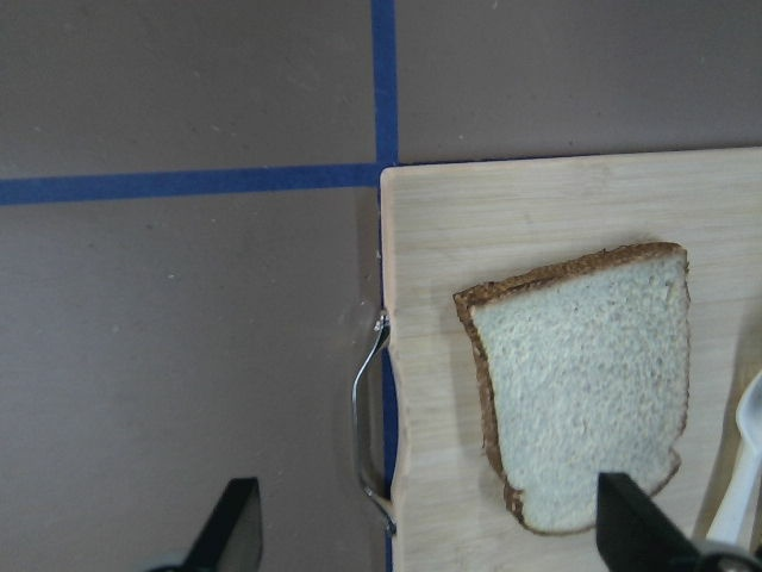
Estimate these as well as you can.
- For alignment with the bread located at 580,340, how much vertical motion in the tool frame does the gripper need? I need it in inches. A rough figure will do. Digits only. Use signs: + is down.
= -1
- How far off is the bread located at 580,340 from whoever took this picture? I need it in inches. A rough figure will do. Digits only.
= 10
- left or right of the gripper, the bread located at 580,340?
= right
